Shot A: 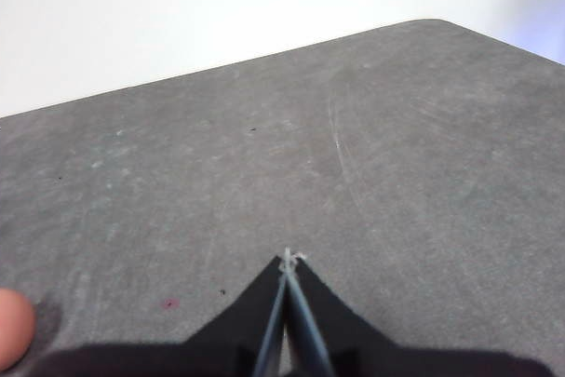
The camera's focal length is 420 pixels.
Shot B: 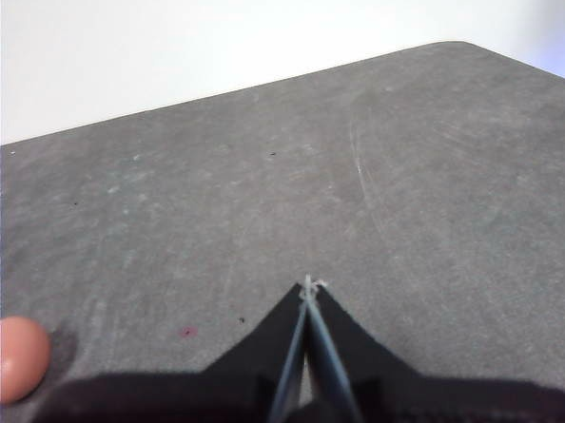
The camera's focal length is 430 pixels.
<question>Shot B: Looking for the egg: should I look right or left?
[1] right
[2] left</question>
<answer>2</answer>
